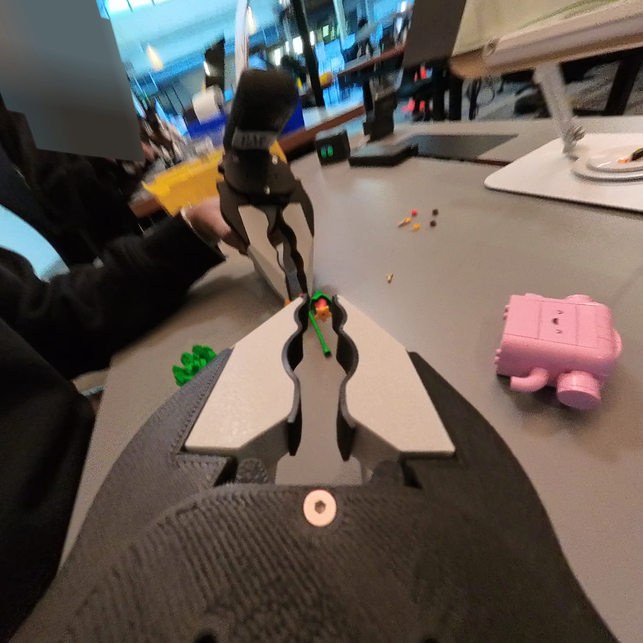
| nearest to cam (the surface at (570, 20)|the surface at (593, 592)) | surface at (593, 592) |
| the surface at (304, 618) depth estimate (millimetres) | 38 |
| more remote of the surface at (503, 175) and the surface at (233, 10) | surface at (233, 10) |
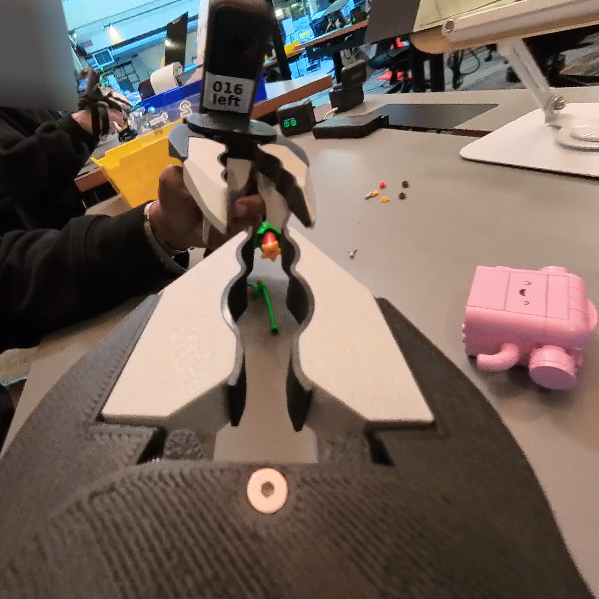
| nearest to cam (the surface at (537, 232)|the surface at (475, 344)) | surface at (475, 344) |
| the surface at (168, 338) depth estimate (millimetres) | 80 |
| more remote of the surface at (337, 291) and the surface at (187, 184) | surface at (187, 184) |
